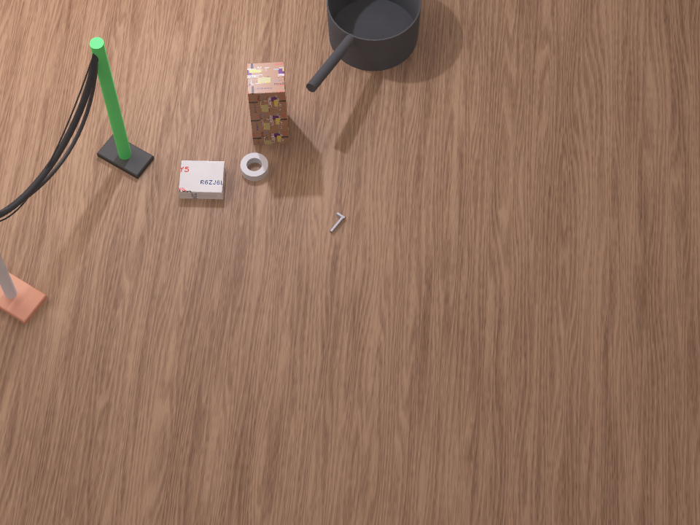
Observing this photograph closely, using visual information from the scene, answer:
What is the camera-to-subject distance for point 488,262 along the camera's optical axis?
121.72 inches

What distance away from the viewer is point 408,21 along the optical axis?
336.2 cm

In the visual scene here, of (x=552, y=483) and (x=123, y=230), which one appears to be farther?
(x=123, y=230)

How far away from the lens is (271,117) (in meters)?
3.13

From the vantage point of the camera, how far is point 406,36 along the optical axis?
10.619 ft

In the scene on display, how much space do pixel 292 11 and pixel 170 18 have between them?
0.877 feet

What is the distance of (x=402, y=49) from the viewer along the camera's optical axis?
327.1 cm

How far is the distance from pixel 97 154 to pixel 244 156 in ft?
1.01

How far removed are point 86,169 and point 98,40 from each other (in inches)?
16.42

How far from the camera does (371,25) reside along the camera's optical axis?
335.8cm

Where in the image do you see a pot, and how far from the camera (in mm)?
(370, 34), 3347 mm

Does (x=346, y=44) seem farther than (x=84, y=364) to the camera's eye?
Yes

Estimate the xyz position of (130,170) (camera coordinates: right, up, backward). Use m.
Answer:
(-0.454, 0.189, -3.177)

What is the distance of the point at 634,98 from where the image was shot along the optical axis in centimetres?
327.1

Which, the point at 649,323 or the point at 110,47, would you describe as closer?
the point at 649,323

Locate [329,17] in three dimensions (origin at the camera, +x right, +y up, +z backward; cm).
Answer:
(-4.2, 51.6, -323.6)

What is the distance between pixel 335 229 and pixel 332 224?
0.01 metres

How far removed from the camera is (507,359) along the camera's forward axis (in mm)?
2993
